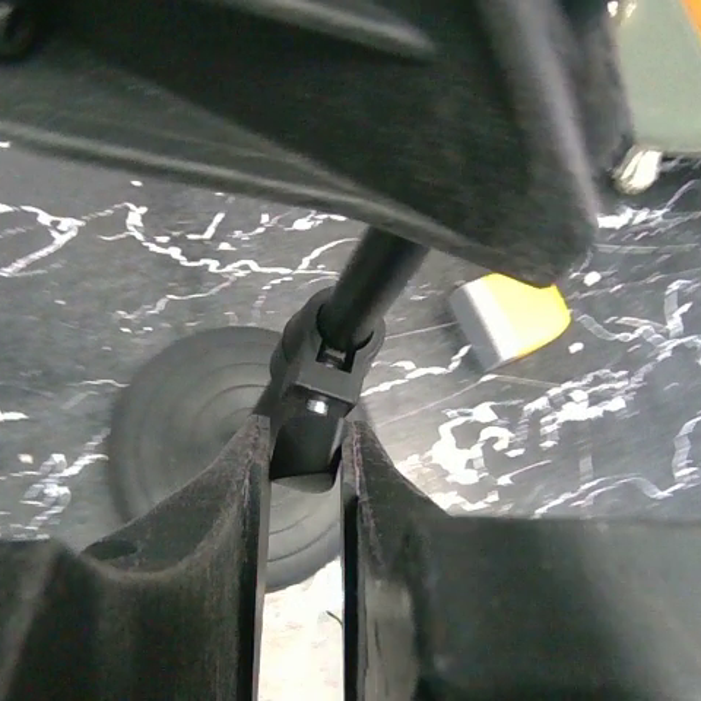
Which way must you shift to be aligned with the yellow block: left or right?
right
The yellow block: how far in front of the fingers, along the direction the hand points?
13 cm
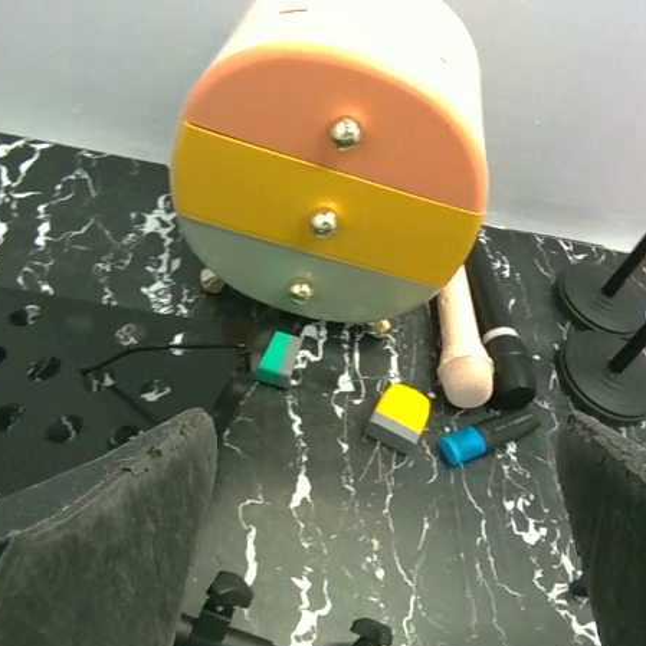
Which way must you shift to be aligned with the green block: left or right?
left
The cream mic: how far in front of the fingers, along the direction the hand points?
28 cm
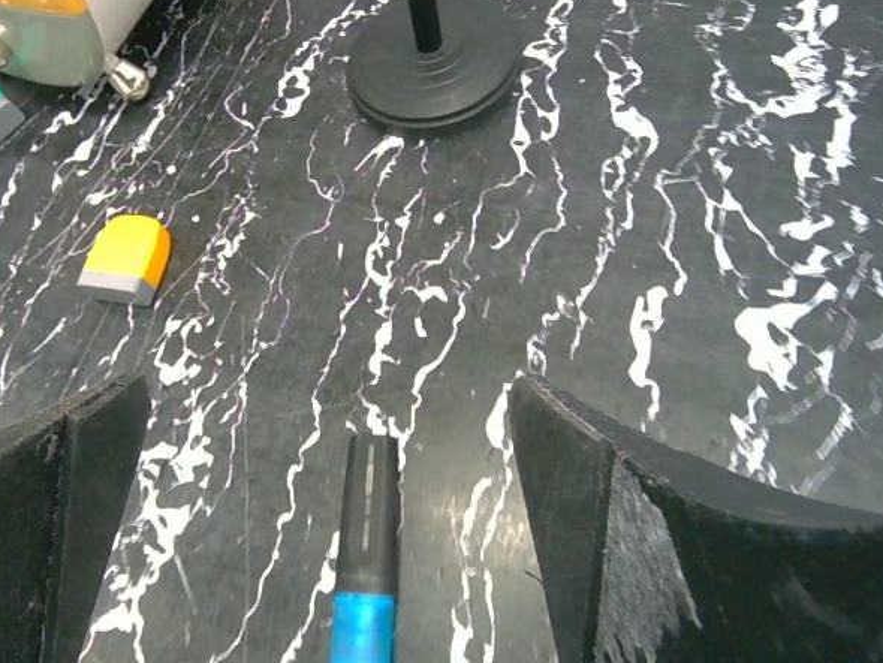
Which way must you shift to be aligned with the blue-and-black marker: left or right?
right
